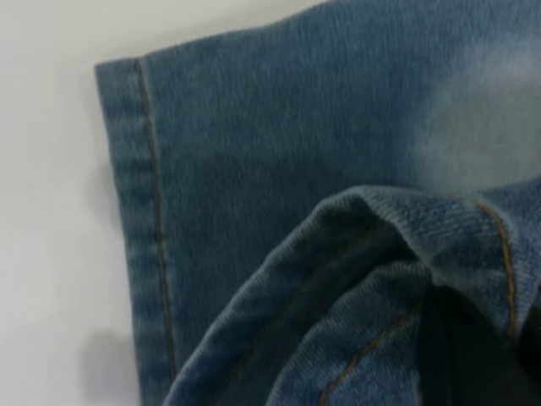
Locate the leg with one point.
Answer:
(354, 278)

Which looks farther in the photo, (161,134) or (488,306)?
(161,134)

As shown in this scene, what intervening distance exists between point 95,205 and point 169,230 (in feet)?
0.101

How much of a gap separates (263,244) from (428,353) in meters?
0.088

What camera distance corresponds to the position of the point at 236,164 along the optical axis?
0.195 metres

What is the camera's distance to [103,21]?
20.5 centimetres

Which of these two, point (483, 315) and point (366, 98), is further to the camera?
point (366, 98)

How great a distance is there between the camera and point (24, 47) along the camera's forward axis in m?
0.199

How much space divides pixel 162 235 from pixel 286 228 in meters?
0.047

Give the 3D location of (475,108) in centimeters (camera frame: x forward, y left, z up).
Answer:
(20.8, -7.9, 4.0)

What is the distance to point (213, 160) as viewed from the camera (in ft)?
0.639

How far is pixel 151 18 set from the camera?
0.684 feet

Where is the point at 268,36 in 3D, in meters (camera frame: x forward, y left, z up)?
(0.201, 0.003, 0.067)

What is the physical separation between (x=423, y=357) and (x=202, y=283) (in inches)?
3.69

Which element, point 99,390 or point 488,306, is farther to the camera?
point 99,390

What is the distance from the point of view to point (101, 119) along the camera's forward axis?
20.3 centimetres

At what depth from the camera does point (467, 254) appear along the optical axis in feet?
0.394

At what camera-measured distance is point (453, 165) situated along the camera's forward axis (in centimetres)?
20.5
